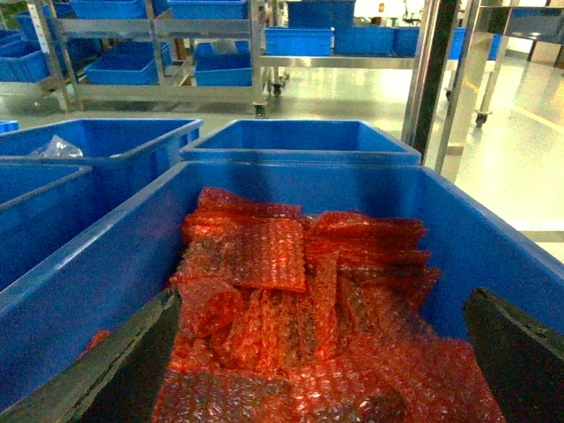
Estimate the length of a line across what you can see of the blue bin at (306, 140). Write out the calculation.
Real span ≈ 34.9 cm
Edges: (198, 139), (400, 142)
Apparent span = √((400 - 198)² + (142 - 139)²) = 202 px
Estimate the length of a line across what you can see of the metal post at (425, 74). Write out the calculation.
Real span ≈ 5.5 cm
Edges: (413, 72), (441, 78)
Apparent span = √((441 - 413)² + (78 - 72)²) = 29 px
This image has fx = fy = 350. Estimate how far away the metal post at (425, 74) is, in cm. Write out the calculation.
Depth = focal length · real span / apparent span = 350 · 5.5 / 29 = 66.4 cm
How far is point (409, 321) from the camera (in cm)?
35.1
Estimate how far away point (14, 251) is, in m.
0.36
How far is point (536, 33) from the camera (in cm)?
52.0
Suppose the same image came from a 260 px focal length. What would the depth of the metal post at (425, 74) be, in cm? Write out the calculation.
Depth = focal length · real span / apparent span = 260 · 5.5 / 29 = 49.3 cm
